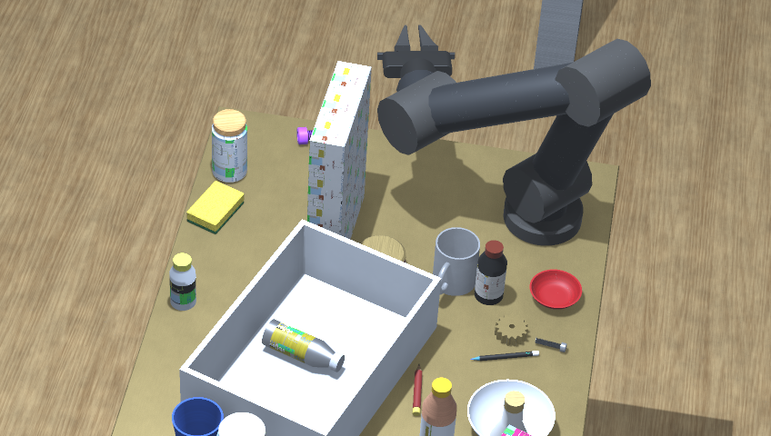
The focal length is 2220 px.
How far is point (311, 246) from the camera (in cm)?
369.5
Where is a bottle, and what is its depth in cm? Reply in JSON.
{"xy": [439, 411], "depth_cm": 338.7}
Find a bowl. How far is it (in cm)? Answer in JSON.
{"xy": [555, 289], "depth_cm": 375.2}
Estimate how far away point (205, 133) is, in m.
5.35
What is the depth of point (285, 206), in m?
3.87
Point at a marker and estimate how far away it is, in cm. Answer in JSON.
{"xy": [417, 391], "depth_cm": 356.7}
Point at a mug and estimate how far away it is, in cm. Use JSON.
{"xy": [456, 261], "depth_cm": 367.5}
